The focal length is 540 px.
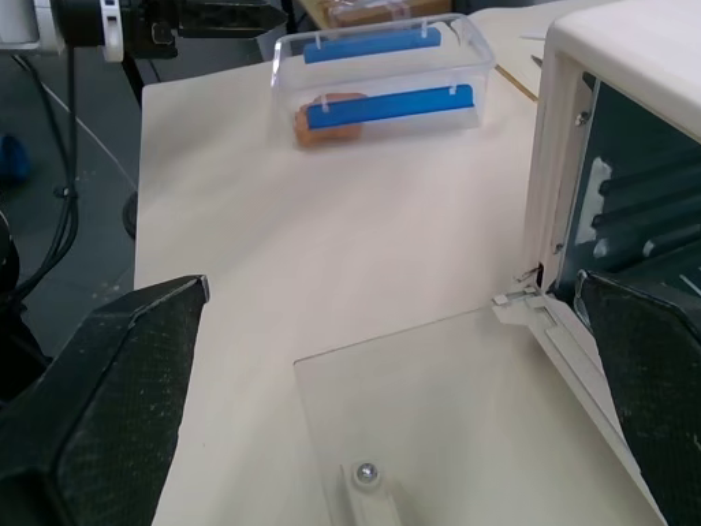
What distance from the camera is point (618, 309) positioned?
3.46 inches

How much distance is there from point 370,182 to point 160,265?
18.5cm

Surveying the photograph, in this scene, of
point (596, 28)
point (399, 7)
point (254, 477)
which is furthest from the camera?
point (399, 7)

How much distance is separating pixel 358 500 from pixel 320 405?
0.213ft

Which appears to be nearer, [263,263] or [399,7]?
[263,263]

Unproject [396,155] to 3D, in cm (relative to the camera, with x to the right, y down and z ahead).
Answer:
(4.3, -10.0, 49.3)

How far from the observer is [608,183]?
26.3 centimetres

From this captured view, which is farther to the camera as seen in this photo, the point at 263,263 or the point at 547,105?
the point at 263,263

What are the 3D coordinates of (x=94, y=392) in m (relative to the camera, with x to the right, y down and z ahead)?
(-0.029, 0.015, 0.063)

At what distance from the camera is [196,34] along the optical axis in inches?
14.36

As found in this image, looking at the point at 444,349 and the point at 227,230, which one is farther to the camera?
the point at 227,230

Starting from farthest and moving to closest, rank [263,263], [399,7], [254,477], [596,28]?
[399,7] → [263,263] → [254,477] → [596,28]

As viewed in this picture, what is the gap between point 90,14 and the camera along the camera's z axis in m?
0.335

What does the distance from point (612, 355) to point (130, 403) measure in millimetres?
75

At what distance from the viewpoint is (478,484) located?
26.7 cm

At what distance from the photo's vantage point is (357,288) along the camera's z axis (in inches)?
14.83

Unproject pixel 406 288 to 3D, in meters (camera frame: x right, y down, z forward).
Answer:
(0.038, 0.017, 0.369)

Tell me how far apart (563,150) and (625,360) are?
0.183 meters

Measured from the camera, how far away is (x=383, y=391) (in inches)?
12.34

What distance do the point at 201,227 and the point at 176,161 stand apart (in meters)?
0.112

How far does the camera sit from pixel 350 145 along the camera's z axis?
1.683 feet

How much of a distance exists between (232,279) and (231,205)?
0.302 feet

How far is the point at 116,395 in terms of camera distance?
0.067m
